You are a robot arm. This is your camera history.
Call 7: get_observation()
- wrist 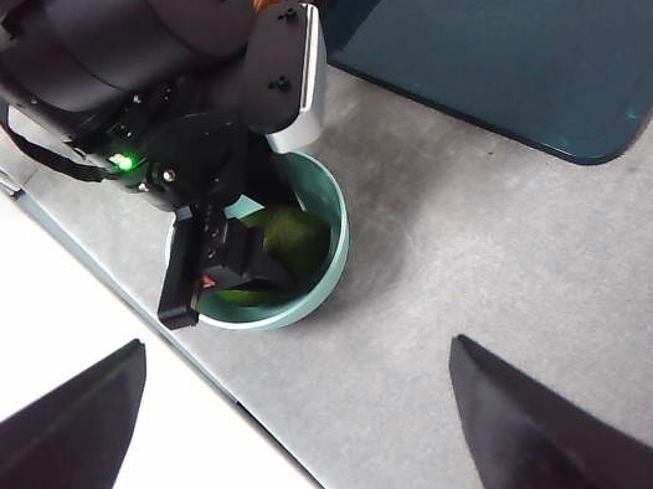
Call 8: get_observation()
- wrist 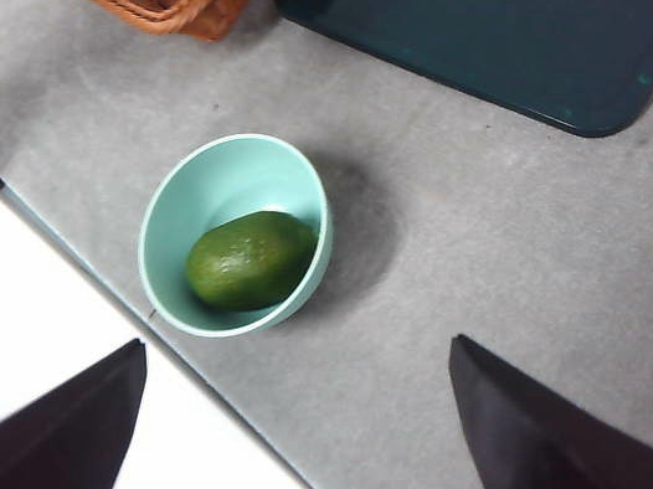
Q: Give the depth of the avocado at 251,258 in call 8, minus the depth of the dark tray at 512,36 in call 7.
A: -0.082 m
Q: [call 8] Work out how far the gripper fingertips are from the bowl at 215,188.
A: 0.253 m
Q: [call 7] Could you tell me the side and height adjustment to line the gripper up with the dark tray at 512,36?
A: 0.149 m to the right / 0.050 m up
